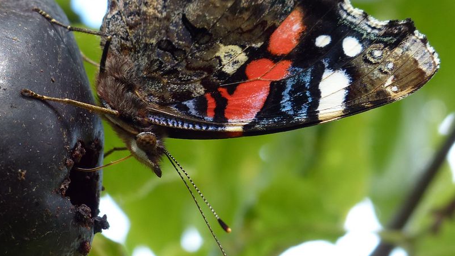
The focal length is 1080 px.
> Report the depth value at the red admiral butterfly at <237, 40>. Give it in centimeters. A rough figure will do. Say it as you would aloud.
Twelve centimetres
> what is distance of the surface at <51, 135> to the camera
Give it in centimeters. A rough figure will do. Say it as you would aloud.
Ten centimetres
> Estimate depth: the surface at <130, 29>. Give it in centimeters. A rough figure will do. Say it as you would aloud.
Twelve centimetres
